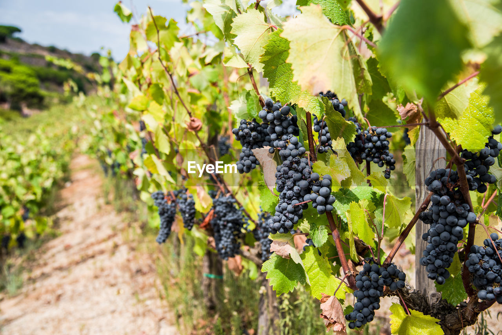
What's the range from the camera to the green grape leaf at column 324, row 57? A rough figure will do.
390 mm
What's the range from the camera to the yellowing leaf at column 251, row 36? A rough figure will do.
592 mm
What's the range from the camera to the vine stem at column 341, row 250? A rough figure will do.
562 mm
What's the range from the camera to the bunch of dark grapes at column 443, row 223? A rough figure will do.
491 mm
